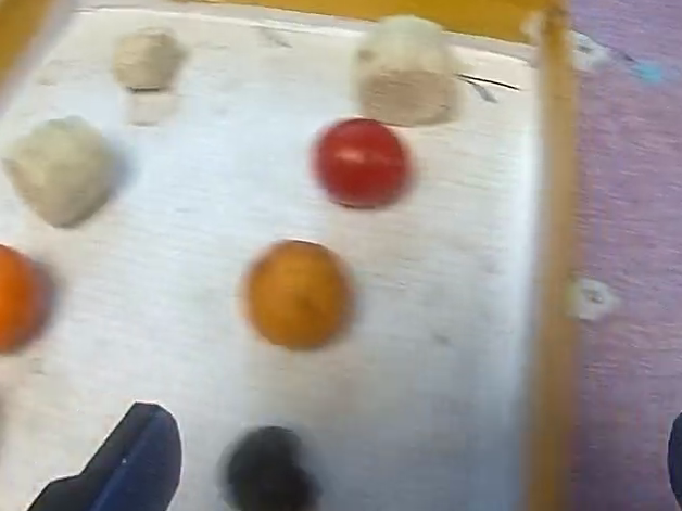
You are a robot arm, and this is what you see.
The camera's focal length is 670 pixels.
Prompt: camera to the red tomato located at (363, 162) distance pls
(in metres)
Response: approximately 0.214 metres

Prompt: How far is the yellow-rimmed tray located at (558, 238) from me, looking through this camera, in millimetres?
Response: approximately 192 millimetres

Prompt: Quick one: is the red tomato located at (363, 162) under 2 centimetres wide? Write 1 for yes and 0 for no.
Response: 0

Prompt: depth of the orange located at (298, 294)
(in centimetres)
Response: approximately 18.2 centimetres

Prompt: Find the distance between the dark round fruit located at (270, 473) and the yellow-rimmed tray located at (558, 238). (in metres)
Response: approximately 0.104 metres

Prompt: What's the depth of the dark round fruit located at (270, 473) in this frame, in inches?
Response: approximately 6.3 inches

